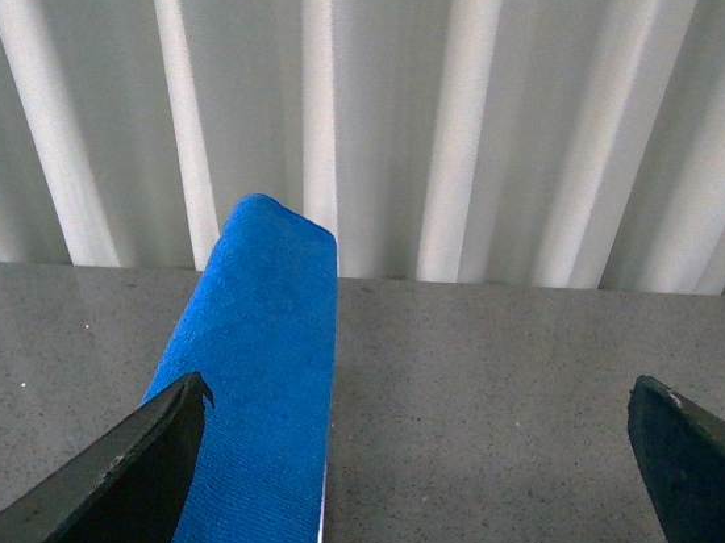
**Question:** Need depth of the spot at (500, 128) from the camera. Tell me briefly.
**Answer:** The z-distance from the camera to the spot at (500, 128) is 0.576m.

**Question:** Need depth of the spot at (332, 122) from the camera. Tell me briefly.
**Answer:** The z-distance from the camera to the spot at (332, 122) is 0.550m.

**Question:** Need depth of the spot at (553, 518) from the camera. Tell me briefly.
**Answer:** The z-distance from the camera to the spot at (553, 518) is 0.381m.

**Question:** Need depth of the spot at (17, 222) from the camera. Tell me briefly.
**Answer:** The z-distance from the camera to the spot at (17, 222) is 0.672m.

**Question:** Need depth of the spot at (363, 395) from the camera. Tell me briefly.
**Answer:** The z-distance from the camera to the spot at (363, 395) is 0.487m.

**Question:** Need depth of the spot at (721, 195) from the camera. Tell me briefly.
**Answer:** The z-distance from the camera to the spot at (721, 195) is 0.603m.

